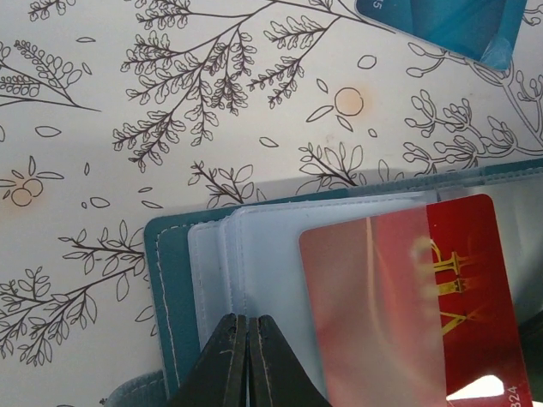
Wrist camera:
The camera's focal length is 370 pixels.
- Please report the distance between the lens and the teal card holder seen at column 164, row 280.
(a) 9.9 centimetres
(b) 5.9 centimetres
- (a)
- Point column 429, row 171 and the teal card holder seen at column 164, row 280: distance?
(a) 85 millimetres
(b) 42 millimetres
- (a)
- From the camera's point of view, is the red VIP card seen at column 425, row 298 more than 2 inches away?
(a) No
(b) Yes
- (b)
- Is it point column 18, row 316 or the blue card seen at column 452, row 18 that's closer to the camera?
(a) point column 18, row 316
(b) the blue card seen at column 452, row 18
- (a)
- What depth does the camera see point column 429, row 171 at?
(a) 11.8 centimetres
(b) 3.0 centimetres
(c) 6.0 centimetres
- (a)
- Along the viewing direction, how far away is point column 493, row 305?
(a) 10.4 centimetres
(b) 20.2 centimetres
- (a)
